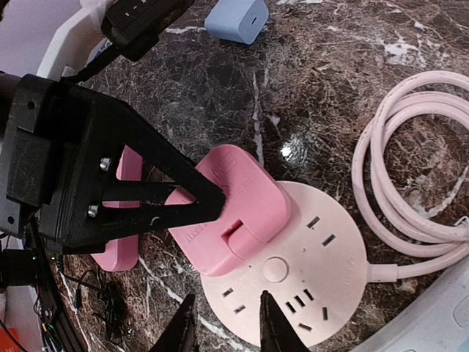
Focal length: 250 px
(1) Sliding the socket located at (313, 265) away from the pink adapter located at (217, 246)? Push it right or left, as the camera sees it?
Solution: Right.
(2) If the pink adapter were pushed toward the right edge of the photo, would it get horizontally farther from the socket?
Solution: No.
